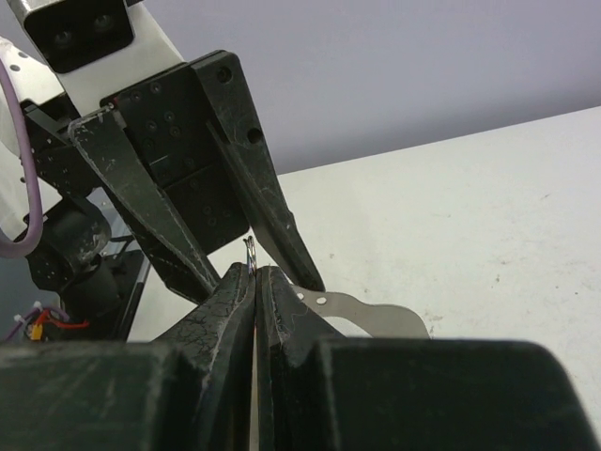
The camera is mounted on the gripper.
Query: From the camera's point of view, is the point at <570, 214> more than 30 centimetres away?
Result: yep
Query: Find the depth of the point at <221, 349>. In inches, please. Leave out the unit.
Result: 2.8
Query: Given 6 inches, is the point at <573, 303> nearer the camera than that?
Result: nope
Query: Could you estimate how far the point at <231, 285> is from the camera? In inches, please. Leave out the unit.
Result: 4.5
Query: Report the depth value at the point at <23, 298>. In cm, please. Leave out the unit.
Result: 53.6
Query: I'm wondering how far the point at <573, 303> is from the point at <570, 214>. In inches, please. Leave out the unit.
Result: 5.5
